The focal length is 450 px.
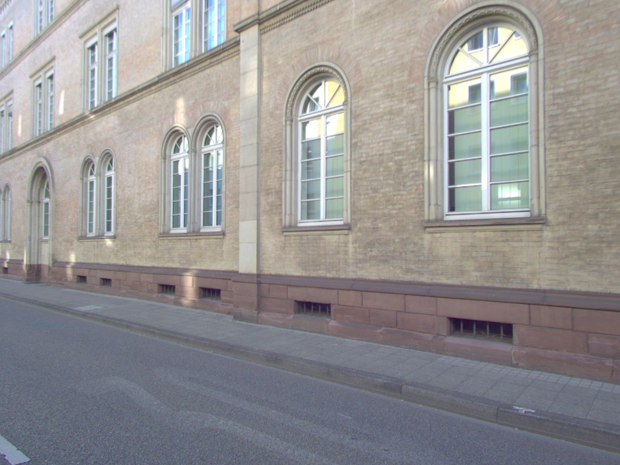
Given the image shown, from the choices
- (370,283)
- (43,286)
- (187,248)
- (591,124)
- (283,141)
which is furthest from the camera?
(43,286)

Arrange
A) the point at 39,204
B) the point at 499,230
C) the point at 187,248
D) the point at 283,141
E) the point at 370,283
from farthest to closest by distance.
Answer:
the point at 39,204 → the point at 187,248 → the point at 283,141 → the point at 370,283 → the point at 499,230

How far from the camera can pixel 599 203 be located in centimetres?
528

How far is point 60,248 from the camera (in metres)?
16.3

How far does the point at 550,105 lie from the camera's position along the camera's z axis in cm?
560

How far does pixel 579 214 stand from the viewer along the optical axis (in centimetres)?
542

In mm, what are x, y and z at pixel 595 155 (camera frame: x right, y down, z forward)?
(3217, -847, 5308)

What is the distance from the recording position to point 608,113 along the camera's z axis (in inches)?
207

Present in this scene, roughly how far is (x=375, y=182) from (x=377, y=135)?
28.0 inches

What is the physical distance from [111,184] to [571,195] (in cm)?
1330

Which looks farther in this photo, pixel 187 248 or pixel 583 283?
pixel 187 248

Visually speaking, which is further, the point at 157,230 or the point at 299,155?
the point at 157,230

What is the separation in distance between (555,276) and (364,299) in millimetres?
2670

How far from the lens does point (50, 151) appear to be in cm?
1730

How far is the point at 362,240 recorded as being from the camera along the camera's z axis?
730cm

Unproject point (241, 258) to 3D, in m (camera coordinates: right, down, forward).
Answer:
(-1.39, 0.51, 9.00)

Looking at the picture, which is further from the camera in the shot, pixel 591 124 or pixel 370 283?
pixel 370 283

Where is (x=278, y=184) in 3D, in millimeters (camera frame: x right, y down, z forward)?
(-603, -893, 8551)

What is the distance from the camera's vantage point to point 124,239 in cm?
1311

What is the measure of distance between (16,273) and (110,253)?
9171mm

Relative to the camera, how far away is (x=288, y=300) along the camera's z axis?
8.19 metres

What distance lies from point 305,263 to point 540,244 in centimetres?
378

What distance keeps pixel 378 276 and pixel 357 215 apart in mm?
1020
